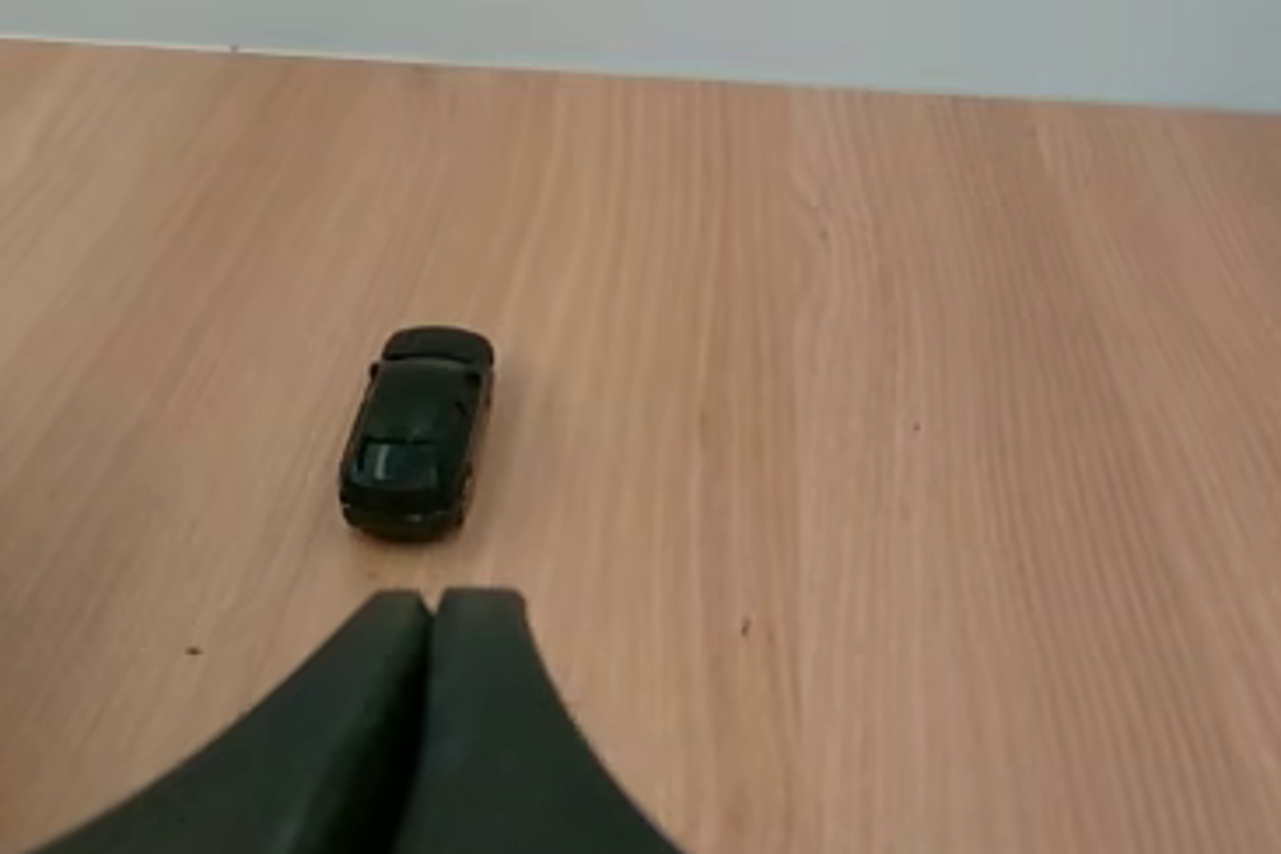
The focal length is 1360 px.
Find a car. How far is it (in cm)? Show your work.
Position in the image: (418, 432)
Edges: (354, 418), (477, 446)
Size in the image = sqrt((477 - 354)**2 + (446 - 418)**2) = 126 px
Actual size ~ 2.8 cm
Distance from the camera = focal length * actual size / size in the image = 1360 * 2.8 / 126 = 30.2 cm
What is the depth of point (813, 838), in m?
0.243
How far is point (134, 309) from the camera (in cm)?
36.9
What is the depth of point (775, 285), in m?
0.382
